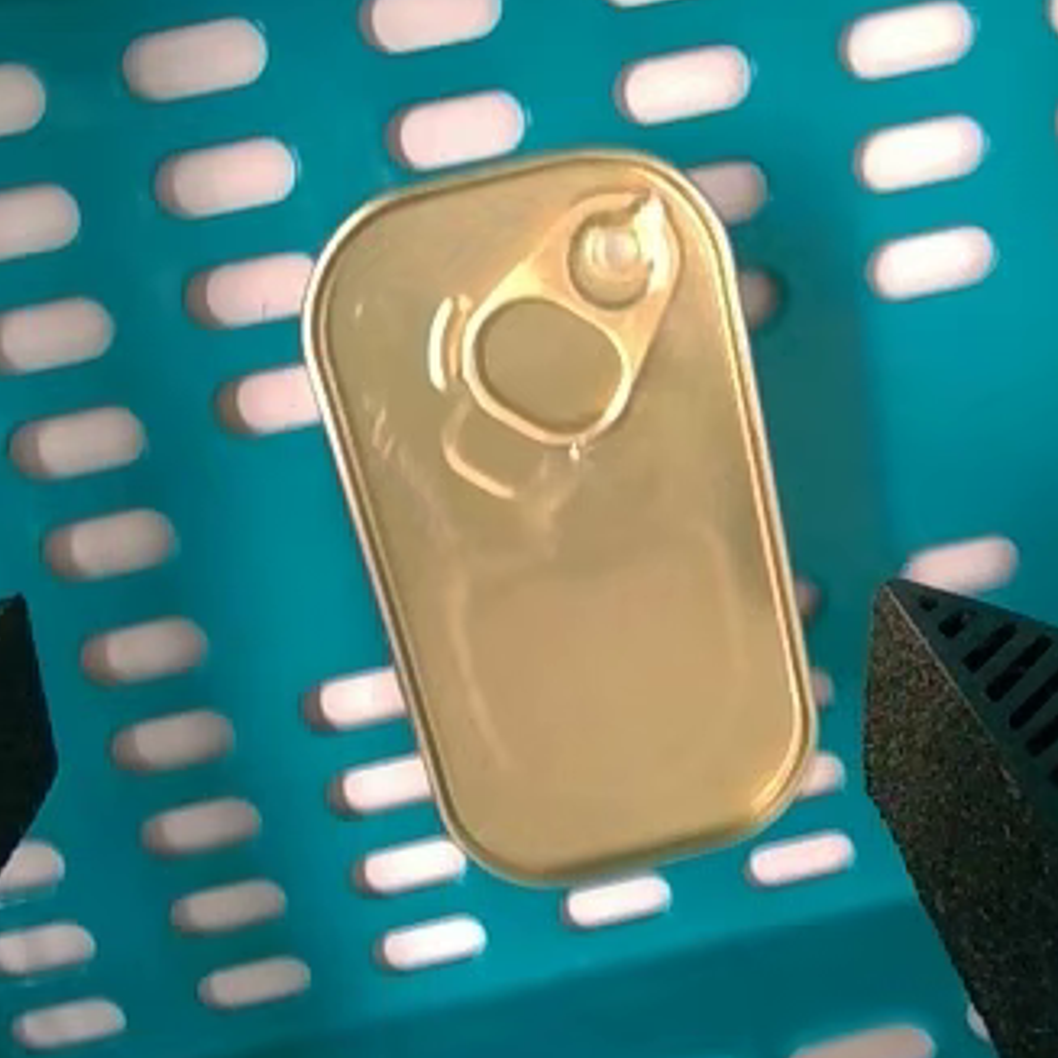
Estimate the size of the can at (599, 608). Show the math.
Actual size ~ 9.7 cm
Edge pixels: (480, 168), (667, 855)
Size in the image = sqrt((667 - 480)**2 + (855 - 168)**2) = 712 px
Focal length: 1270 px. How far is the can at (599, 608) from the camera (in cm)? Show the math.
Distance = focal length * actual size / size in the image = 1270 * 9.7 / 712 = 17.3 cm
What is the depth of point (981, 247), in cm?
20.8
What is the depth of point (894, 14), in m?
0.195
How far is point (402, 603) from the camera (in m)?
0.169
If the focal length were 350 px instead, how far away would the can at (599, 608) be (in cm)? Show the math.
Distance = focal length * actual size / size in the image = 350 * 9.7 / 712 = 4.8 cm
